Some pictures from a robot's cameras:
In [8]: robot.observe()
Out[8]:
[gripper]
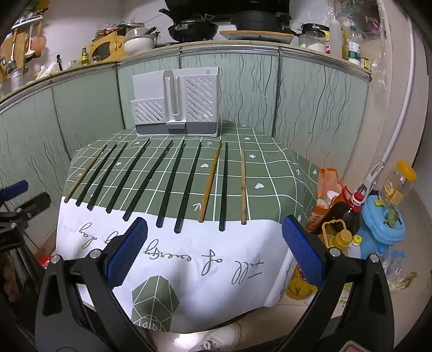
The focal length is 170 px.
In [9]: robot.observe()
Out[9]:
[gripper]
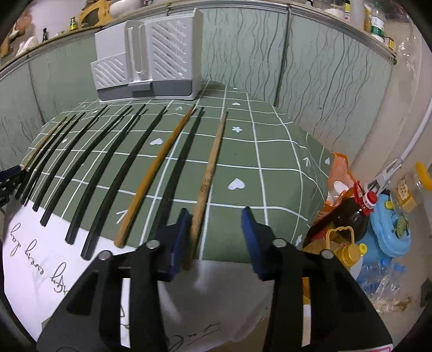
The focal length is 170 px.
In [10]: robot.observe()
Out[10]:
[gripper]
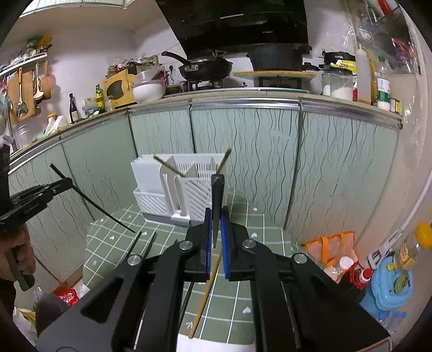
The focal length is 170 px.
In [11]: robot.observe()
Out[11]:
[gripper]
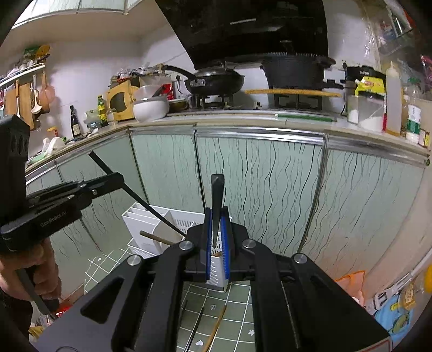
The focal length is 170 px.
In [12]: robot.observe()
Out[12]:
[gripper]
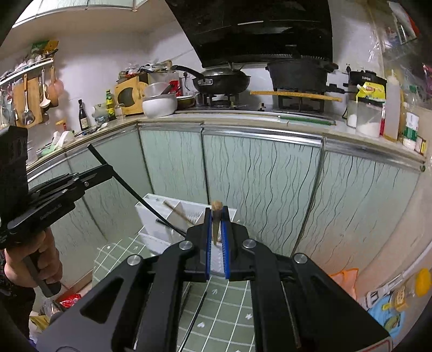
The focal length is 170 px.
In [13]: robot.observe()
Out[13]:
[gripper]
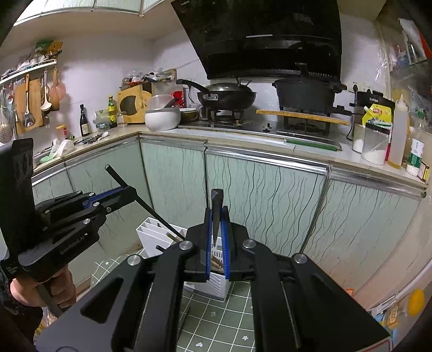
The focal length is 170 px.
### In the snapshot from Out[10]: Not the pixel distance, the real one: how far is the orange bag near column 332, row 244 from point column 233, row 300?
About 19.9 inches.

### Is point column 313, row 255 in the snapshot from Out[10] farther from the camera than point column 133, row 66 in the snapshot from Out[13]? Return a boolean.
False

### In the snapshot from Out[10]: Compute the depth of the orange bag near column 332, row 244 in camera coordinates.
About 19.6 inches.

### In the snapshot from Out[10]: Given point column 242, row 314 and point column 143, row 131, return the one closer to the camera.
Point column 242, row 314.

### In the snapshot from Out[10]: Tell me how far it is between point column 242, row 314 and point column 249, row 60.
About 50.7 inches.

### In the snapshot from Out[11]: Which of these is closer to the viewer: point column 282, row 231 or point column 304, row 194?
Point column 304, row 194.

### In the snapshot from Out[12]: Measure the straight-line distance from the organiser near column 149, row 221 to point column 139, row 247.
About 6.8 inches.

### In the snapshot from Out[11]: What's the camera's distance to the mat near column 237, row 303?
About 11.4 inches.

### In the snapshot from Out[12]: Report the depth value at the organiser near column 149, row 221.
About 15.0 inches.

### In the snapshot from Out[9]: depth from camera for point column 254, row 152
About 7.4 inches.

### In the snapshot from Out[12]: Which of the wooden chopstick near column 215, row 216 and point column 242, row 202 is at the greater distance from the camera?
Point column 242, row 202.

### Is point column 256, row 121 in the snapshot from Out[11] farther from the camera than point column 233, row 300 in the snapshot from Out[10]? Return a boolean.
True

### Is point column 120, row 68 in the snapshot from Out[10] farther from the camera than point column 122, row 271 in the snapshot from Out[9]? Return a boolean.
True

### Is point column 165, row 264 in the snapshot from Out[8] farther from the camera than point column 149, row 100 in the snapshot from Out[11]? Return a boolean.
False

